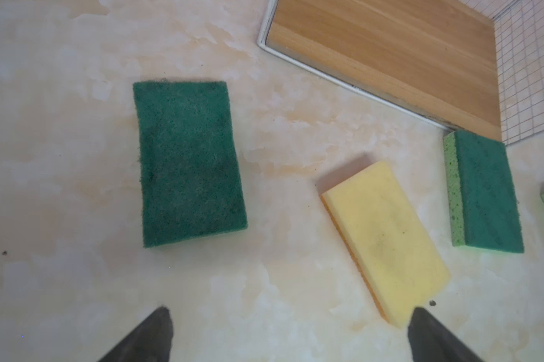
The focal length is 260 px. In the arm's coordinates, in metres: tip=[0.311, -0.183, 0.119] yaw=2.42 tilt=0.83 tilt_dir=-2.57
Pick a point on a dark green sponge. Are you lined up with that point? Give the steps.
Dark green sponge: pixel (189, 164)
Going straight down, the gripper lands at: (242, 295)
Offset right in the image ≈ -0.045 m
Offset up in the image ≈ 0.087 m
Image right, in the arm's axes = (cos(yaw), sin(yaw)) = (cos(2.42), sin(2.42)) = (-0.751, 0.661)
Image up, in the arm's axes = (-sin(yaw), cos(yaw)) = (-0.661, -0.751)
Move = offset right × image right + offset up × image up = -0.045 × (-0.751, 0.661) + 0.087 × (-0.661, -0.751) = (-0.024, -0.095) m
New position = tip + move = (0.311, -0.183) + (-0.024, -0.095) = (0.287, -0.278) m
Length of the move = √((-0.024)² + (-0.095)²) = 0.098 m
Lined up (within 0.02 m)? 0.098 ≥ 0.02, so no
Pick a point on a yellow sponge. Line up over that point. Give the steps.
Yellow sponge: pixel (388, 239)
Going straight down, the gripper lands at: (242, 295)
Offset right in the image ≈ 0.118 m
Offset up in the image ≈ 0.039 m
Image right, in the arm's axes = (cos(yaw), sin(yaw)) = (cos(2.42), sin(2.42)) = (-0.751, 0.661)
Image up, in the arm's axes = (-sin(yaw), cos(yaw)) = (-0.661, -0.751)
Move = offset right × image right + offset up × image up = 0.118 × (-0.751, 0.661) + 0.039 × (-0.661, -0.751) = (-0.114, 0.049) m
New position = tip + move = (0.311, -0.183) + (-0.114, 0.049) = (0.197, -0.134) m
Length of the move = √((-0.114)² + 0.049²) = 0.124 m
Lined up already (within 0.02 m)? 0.124 ≥ 0.02, so no
